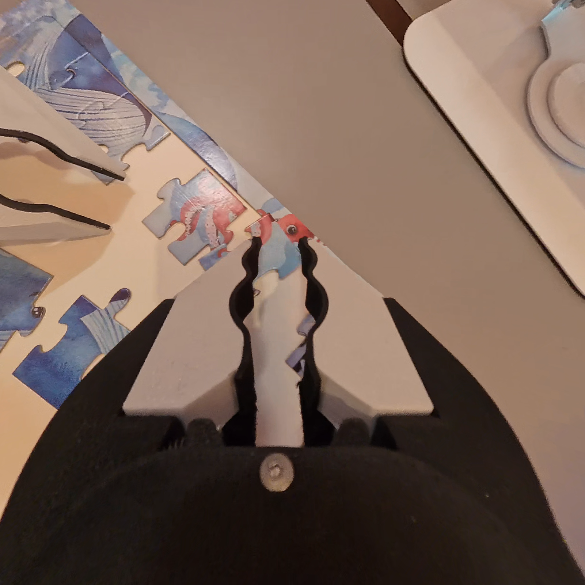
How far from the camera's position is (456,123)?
0.183 meters

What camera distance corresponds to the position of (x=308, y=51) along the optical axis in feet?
0.580

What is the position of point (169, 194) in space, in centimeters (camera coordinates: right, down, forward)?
(-7.0, -5.6, 15.8)

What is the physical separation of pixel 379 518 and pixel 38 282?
0.581 feet

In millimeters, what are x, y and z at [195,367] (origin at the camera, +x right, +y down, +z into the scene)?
(-24, 18, 72)

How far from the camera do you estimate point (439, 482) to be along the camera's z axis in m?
0.052

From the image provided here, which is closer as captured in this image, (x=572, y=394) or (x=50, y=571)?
(x=50, y=571)

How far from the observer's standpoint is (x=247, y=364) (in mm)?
75

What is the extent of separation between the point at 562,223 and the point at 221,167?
21.1 centimetres

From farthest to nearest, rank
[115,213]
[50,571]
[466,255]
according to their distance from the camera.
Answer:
[466,255] > [115,213] > [50,571]

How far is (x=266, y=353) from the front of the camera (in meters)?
0.159

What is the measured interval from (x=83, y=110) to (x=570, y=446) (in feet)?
1.086

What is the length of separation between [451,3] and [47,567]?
12.33 inches

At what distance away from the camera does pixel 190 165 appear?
161 millimetres

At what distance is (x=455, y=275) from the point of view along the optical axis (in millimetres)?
177

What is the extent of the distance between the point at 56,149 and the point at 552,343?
0.901ft

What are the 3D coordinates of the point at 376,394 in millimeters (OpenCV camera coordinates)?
(19, 22, 69)

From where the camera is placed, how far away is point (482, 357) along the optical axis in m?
0.175

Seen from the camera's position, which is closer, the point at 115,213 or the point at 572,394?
the point at 115,213

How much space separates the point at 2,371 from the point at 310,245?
160mm

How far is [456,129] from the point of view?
186 millimetres

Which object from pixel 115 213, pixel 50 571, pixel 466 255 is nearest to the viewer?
pixel 50 571

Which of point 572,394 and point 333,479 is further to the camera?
point 572,394
